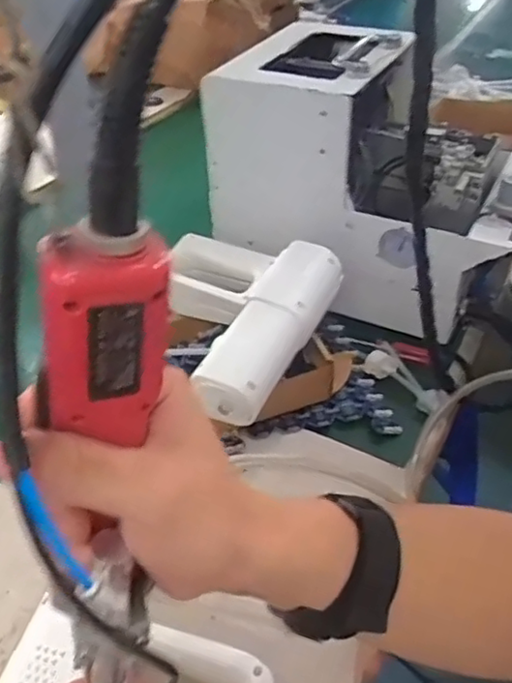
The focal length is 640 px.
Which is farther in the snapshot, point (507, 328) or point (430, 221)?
point (507, 328)

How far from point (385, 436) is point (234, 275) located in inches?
9.07

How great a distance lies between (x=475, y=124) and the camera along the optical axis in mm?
1130

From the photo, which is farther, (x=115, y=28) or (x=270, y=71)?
(x=270, y=71)

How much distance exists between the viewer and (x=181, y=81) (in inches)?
57.54

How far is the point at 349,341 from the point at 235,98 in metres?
0.299

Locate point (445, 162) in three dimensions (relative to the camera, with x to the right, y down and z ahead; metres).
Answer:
(0.192, -0.183, 0.650)

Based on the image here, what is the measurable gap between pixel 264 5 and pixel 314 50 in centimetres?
94.0

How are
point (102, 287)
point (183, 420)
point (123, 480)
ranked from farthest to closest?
point (183, 420)
point (123, 480)
point (102, 287)

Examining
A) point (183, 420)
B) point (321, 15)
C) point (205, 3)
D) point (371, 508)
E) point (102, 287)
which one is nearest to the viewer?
point (102, 287)

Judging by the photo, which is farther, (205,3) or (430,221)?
(205,3)

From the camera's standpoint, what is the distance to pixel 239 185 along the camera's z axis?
739mm

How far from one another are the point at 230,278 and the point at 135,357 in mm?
495

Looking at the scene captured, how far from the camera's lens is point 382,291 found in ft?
2.475

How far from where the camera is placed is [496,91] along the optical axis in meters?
1.410

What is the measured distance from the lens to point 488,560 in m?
0.348

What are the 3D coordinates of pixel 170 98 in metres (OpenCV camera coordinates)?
(-0.194, -0.555, 1.428)

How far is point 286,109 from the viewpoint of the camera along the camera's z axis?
25.48 inches

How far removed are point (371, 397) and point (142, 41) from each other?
1.803ft

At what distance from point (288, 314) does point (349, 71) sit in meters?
0.262

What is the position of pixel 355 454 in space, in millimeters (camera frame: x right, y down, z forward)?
(94, 106, 617)

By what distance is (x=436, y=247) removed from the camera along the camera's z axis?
2.150 feet

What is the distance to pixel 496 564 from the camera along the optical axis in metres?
0.349
